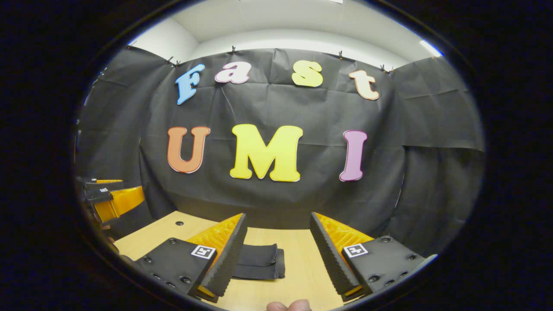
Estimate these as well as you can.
<question>I want to know how far pixel [219, 88] is from the camera. In cm, please. Return JSON.</question>
<answer>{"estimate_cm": 77.3}</answer>
<question>I want to know how far pixel [335, 84] is from the camera. In cm, please. Return JSON.</question>
<answer>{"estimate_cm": 82.6}</answer>
<question>I want to know how far pixel [300, 232] is from the camera. In cm, please. Return JSON.</question>
<answer>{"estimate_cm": 70.1}</answer>
<question>I want to know how far pixel [298, 71] is from the camera. In cm, please. Return JSON.</question>
<answer>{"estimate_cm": 80.9}</answer>
<question>I want to know how far pixel [163, 139] is from the camera. In cm, please. Return JSON.</question>
<answer>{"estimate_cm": 73.3}</answer>
<question>I want to know how far pixel [178, 193] is from the camera. In cm, please. Return JSON.</question>
<answer>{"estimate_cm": 69.7}</answer>
<question>From this vantage point, how far off is pixel [327, 65] in cm? Return JSON.</question>
<answer>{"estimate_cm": 83.8}</answer>
